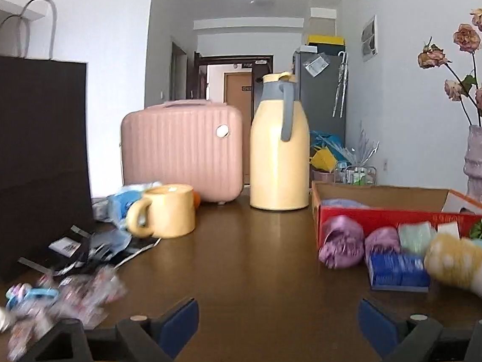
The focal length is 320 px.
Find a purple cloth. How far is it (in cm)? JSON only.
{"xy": [343, 243], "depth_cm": 41.6}
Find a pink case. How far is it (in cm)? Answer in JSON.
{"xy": [172, 142], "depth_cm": 69.2}
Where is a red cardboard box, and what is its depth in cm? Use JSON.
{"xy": [477, 222], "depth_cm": 45.2}
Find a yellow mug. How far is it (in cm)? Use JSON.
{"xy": [167, 207], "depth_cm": 51.4}
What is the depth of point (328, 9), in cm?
334.7
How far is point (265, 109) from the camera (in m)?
0.68
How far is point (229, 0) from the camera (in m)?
3.35
